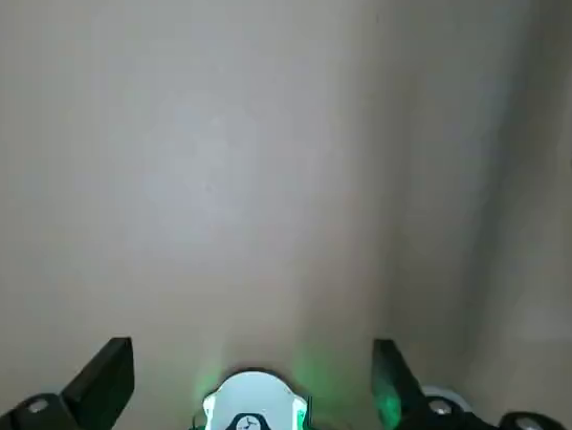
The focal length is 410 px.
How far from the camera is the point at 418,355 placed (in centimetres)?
71.2

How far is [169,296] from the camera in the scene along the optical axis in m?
0.680

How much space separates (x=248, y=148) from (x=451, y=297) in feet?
1.343

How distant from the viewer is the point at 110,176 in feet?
2.014

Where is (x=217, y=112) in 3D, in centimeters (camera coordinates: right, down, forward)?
(-9.9, -14.7, 58.2)

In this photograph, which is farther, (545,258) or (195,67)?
(545,258)

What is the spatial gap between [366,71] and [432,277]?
1.115ft

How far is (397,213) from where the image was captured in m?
0.629

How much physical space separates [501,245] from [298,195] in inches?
13.06

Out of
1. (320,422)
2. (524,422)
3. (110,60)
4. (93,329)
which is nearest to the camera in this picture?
(524,422)

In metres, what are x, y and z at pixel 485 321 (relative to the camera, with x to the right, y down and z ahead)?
(0.336, 0.179, 0.689)

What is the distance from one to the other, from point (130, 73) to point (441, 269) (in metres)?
0.558

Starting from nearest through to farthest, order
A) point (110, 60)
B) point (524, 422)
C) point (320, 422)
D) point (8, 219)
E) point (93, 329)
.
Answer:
point (524, 422)
point (110, 60)
point (8, 219)
point (93, 329)
point (320, 422)

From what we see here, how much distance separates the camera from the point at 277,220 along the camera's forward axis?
634 millimetres

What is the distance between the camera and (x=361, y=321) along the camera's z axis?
692mm

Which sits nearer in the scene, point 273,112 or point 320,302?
point 273,112

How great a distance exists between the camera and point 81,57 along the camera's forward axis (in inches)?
22.00

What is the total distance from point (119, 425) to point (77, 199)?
1.488ft

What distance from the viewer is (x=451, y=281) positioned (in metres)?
0.666

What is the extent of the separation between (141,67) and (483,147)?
1.650 feet

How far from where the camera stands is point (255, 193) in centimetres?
62.1

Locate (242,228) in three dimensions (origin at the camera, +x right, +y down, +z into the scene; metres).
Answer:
(-0.069, 0.020, 0.639)
